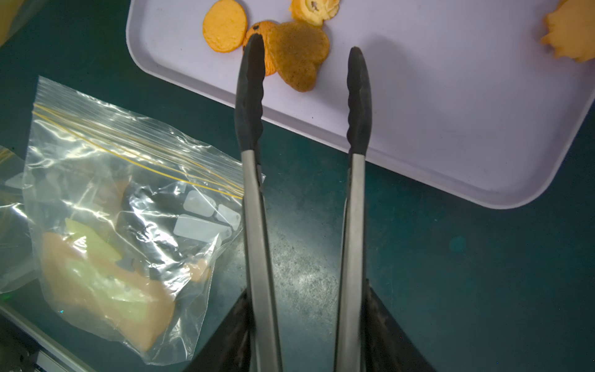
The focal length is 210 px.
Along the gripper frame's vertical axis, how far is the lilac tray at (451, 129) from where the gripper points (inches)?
The gripper's vertical error to the lilac tray at (451, 129), expressed in its own frame, is 1.8 in up.
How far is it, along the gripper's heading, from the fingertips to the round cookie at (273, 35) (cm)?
The round cookie at (273, 35): 14.8 cm.
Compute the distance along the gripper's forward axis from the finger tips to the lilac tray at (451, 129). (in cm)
Roughly 11.0 cm.
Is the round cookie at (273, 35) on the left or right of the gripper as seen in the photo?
Left for the round cookie at (273, 35).
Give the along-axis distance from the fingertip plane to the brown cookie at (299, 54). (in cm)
Around 14.0 cm forward.
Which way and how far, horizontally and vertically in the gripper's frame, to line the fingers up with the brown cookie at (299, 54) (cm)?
Move the gripper 0.7 cm left and 9.8 cm up.
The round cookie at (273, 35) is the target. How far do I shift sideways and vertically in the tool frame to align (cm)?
It's 2.9 cm left and 11.2 cm up.
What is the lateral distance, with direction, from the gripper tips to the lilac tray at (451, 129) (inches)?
From here, 4.7 in right.
